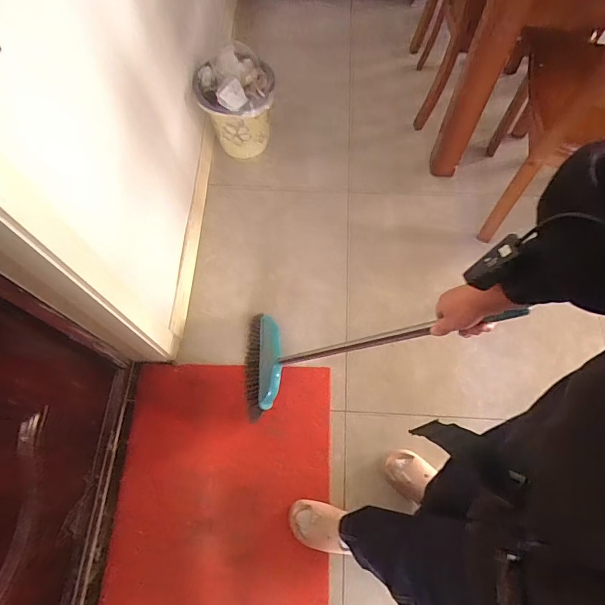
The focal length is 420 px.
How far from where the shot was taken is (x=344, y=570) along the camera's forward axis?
103.1cm

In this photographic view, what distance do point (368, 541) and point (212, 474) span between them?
1.522 ft

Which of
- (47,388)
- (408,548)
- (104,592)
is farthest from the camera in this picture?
(104,592)

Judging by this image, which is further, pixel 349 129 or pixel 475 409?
pixel 349 129

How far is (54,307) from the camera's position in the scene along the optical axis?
881mm

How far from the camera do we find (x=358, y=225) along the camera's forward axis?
145.3cm

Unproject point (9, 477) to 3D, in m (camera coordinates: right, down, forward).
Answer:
(-0.574, 0.344, 0.824)

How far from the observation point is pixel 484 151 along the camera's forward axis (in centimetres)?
153.1

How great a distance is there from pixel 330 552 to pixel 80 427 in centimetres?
70.0

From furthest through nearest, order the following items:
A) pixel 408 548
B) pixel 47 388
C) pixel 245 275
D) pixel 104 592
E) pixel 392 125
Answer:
pixel 392 125 → pixel 245 275 → pixel 104 592 → pixel 47 388 → pixel 408 548

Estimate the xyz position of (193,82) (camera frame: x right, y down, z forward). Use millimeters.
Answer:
(-353, -713, 1360)

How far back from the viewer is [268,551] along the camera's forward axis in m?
1.08

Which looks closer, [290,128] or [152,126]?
[152,126]

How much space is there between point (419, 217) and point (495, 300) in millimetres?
986

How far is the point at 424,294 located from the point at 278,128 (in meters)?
0.92

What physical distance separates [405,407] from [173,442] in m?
0.66

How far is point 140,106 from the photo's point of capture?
105.5 centimetres

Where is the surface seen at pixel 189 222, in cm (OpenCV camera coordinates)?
(-35.5, -25.3, 132.2)

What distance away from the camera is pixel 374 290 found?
52.72 inches

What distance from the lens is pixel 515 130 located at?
4.915 ft

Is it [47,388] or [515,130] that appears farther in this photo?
[515,130]

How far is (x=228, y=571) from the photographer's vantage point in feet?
3.50

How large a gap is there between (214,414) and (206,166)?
0.83m
